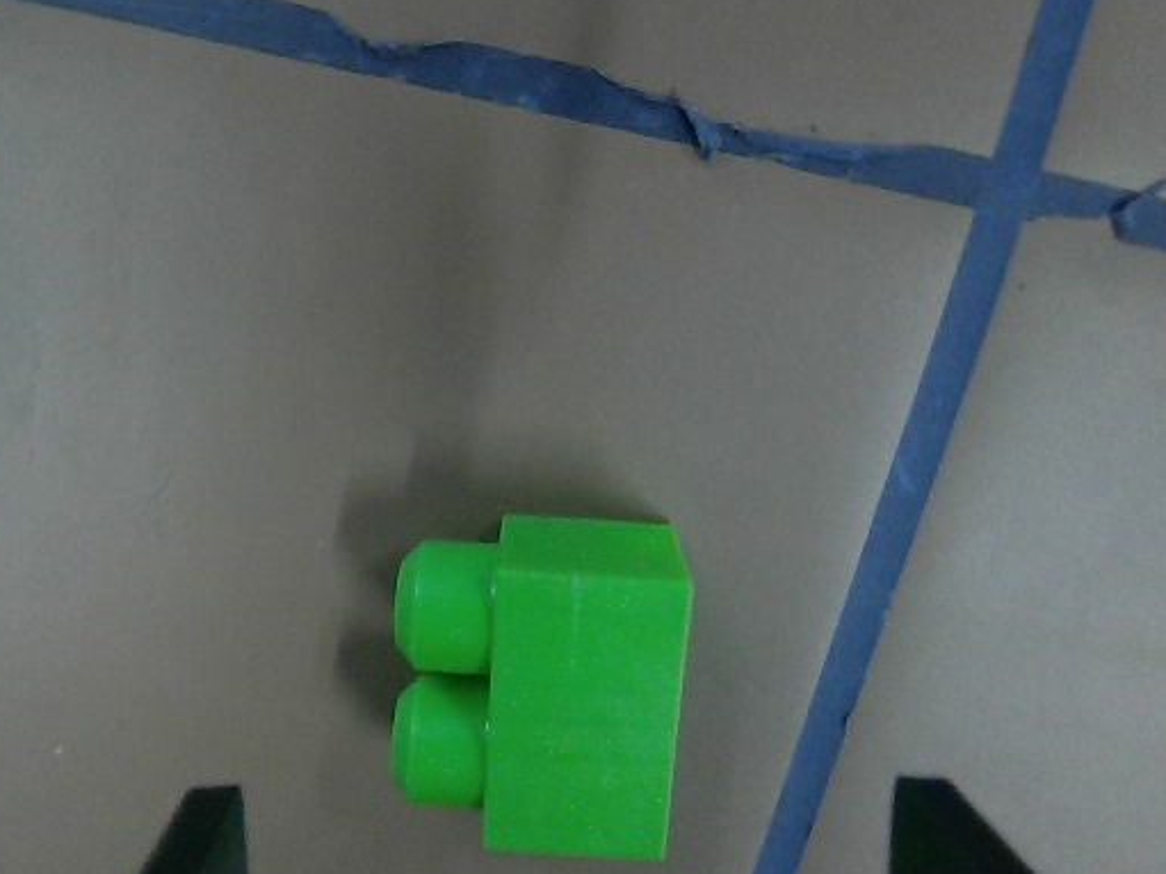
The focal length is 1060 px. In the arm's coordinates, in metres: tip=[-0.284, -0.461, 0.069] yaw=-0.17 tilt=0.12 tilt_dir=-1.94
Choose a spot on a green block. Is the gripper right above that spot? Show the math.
Green block: pixel (560, 715)
Where the gripper would land: (553, 681)
Gap right in the image: about 0.001 m
Gap up in the image: about -0.008 m
Image right, in the arm's axes = (cos(yaw), sin(yaw)) = (cos(-0.17), sin(-0.17)) = (0.986, -0.169)
Image up, in the arm's axes = (-sin(yaw), cos(yaw)) = (0.169, 0.986)
Move = gap right * image right + gap up * image up = 0.001 * (0.986, -0.169) + (-0.008) * (0.169, 0.986) = (0.000, -0.008) m
Goal = tip + move = (-0.284, -0.461) + (0.000, -0.008) = (-0.284, -0.469) m
Distance to move = sqrt(0.000^2 + (-0.008)^2) = 0.008 m
Lined up (within 0.02 m)? 0.008 < 0.02, so yes
